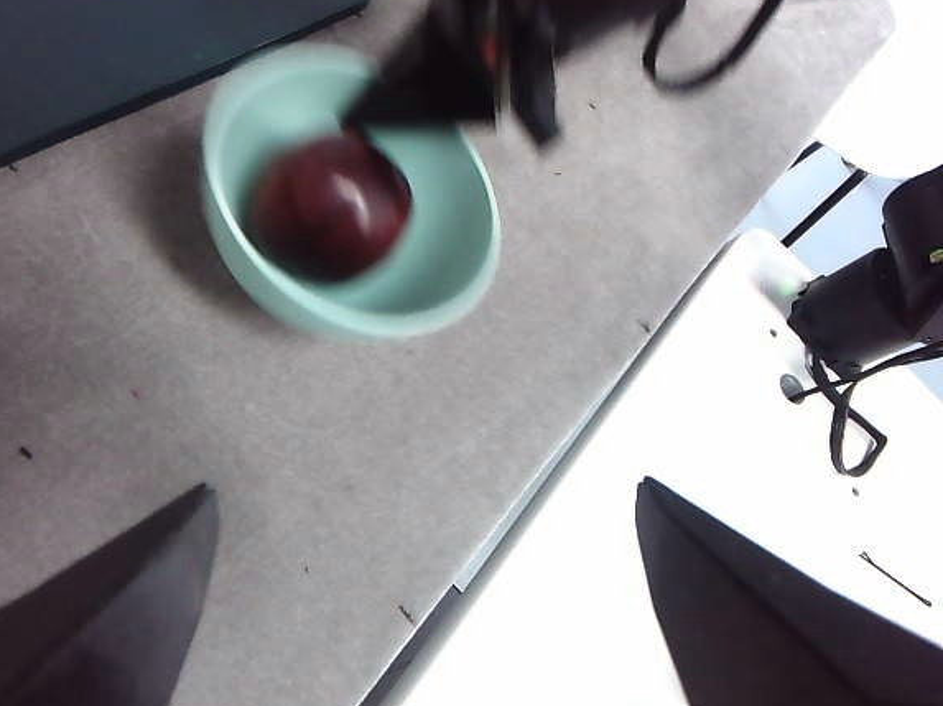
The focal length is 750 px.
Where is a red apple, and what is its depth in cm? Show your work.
Pixel: (329, 206)
Opposite edges: (279, 160), (379, 260)
Size in the image = sqrt((379 - 279)**2 + (260 - 160)**2) = 141 px
True size ~ 5.9 cm
Distance = focal length * true size / size in the image = 750 * 5.9 / 141 = 31.4 cm
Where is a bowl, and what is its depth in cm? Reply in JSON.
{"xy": [287, 99], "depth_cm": 33.1}
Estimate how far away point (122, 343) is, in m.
0.30
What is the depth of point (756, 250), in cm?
50.8
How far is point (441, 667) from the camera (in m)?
0.31
